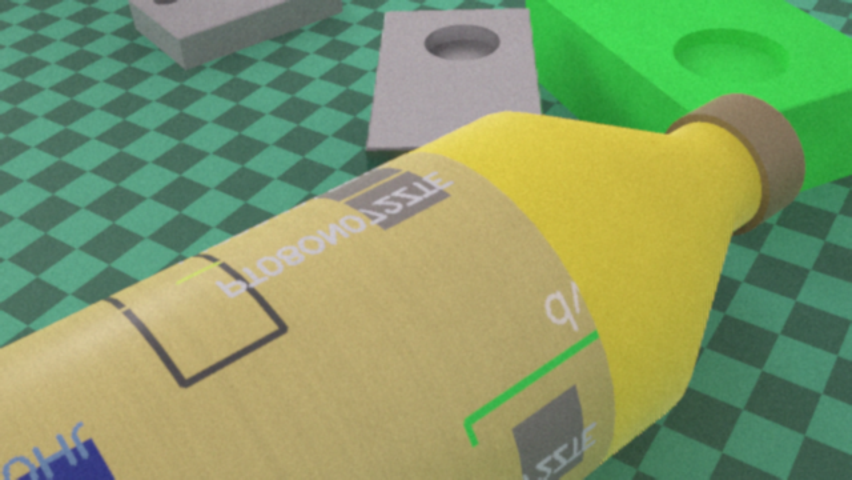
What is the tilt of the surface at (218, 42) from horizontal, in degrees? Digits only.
90
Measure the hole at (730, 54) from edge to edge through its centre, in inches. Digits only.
1.3
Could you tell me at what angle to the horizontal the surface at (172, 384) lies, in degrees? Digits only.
14
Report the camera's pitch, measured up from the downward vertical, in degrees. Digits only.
50
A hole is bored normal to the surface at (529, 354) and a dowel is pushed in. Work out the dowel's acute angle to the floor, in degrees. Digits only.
42
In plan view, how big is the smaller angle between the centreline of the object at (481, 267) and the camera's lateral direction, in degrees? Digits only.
38
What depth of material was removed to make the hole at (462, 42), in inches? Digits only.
0.2
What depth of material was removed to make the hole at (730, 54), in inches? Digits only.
0.2
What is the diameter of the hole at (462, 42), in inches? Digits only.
0.8
